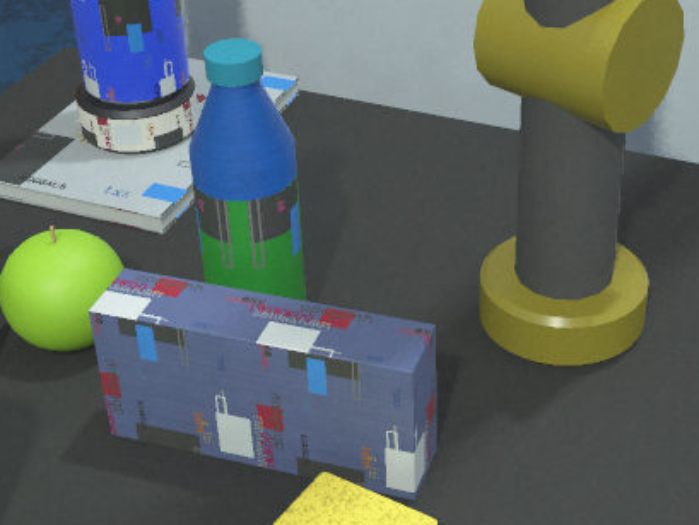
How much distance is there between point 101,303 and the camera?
0.685 meters

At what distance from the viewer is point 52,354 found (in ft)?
2.590

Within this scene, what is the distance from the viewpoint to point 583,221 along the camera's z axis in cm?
72.3

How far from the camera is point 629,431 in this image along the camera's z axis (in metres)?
0.714

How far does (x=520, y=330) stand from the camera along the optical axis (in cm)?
75.3

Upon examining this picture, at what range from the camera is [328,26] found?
3.928 feet

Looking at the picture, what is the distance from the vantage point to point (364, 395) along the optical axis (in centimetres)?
64.9

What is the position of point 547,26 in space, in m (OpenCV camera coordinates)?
(0.099, -0.118, 0.662)

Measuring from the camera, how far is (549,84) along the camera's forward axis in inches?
26.46

